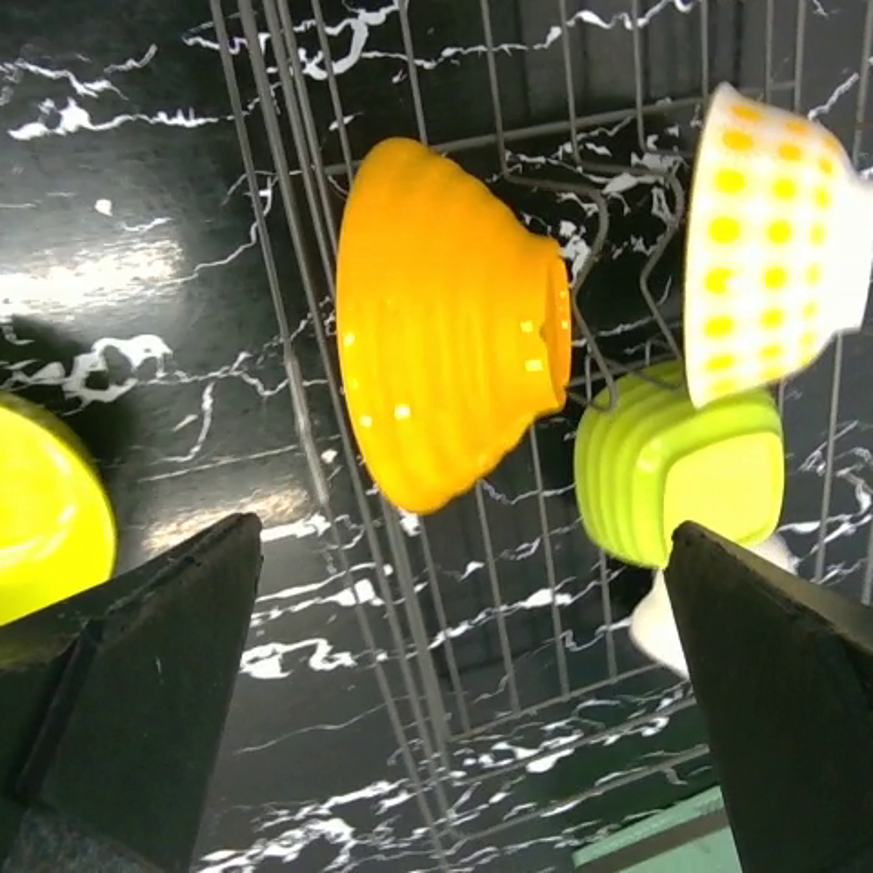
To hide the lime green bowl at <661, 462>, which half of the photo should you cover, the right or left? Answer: right
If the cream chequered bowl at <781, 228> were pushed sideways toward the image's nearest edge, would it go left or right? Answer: right
